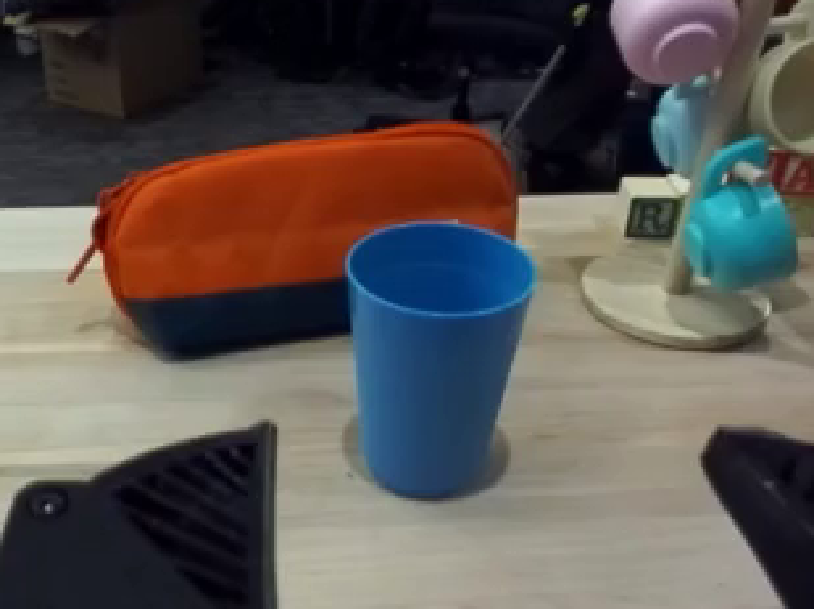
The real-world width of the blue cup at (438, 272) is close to 0.06 m.
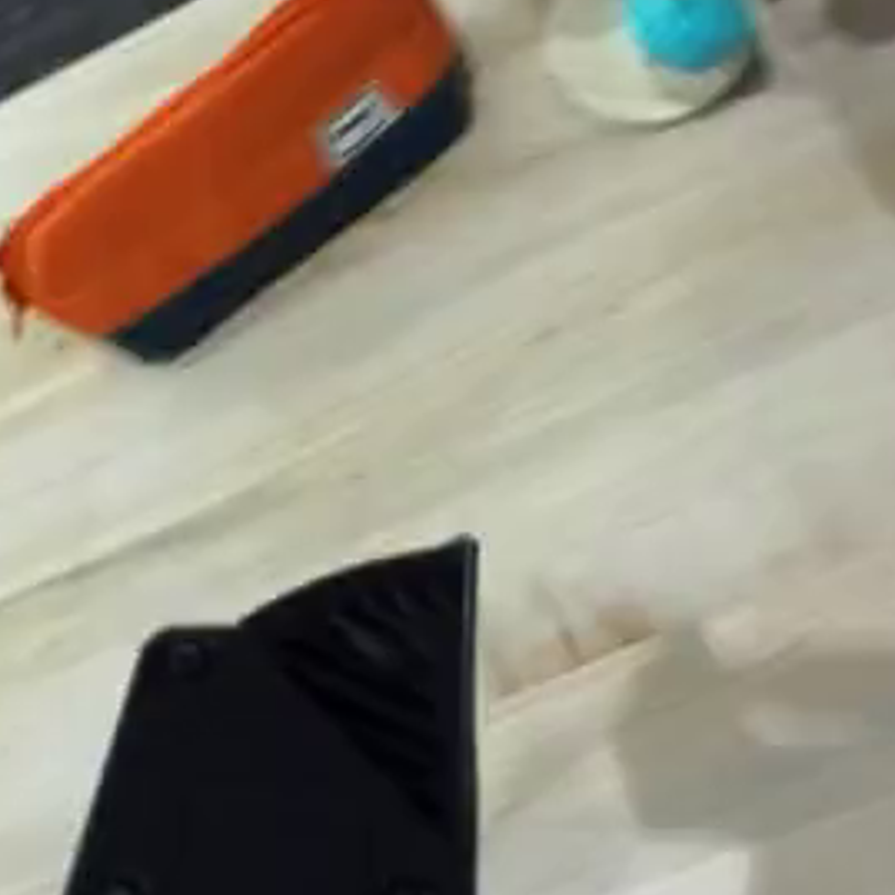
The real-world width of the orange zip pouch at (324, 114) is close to 0.10 m.
